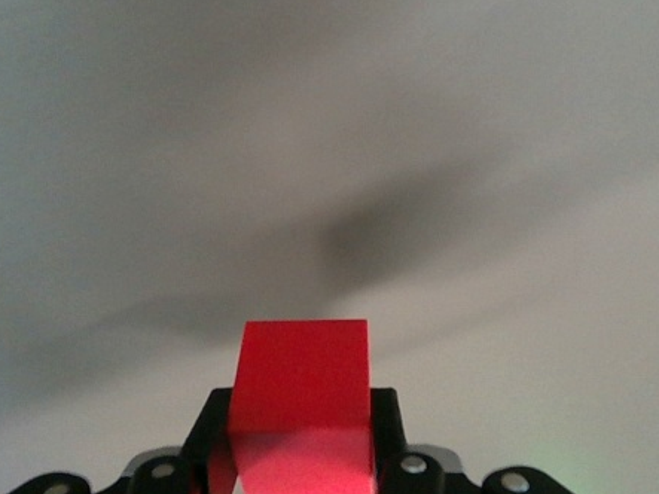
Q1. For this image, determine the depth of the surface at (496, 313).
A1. About 22.7 centimeters.

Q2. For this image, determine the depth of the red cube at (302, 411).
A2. About 14.2 centimeters.

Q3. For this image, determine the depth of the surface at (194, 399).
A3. About 25.4 centimeters.

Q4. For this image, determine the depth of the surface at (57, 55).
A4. About 14.0 centimeters.

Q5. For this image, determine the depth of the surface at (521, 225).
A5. About 19.3 centimeters.

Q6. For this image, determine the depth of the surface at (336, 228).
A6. About 18.8 centimeters.

